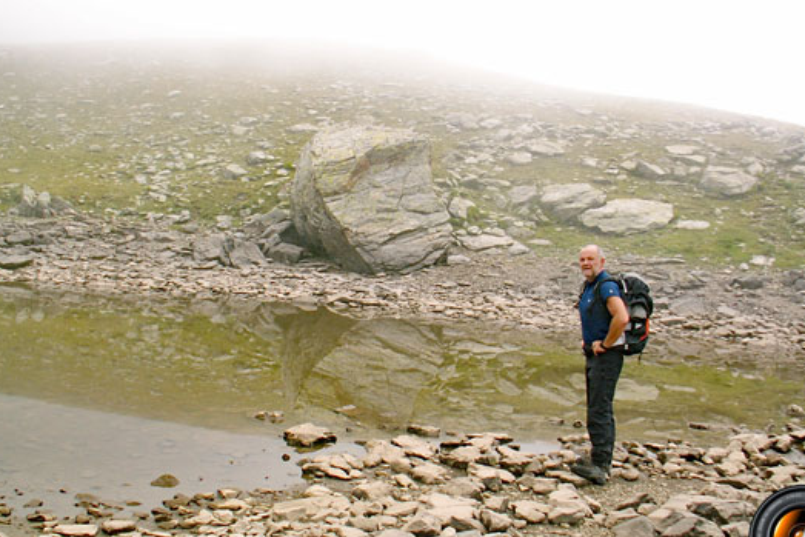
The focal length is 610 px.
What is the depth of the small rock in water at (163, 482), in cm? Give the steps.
Edges: (150, 482), (180, 482)
Actual size ≈ 37.1 cm
Size in the image = 180 − 150 = 30 px
Depth = focal length × actual size ÷ size in the image = 610 × 37.1 ÷ 30 = 754.4 cm
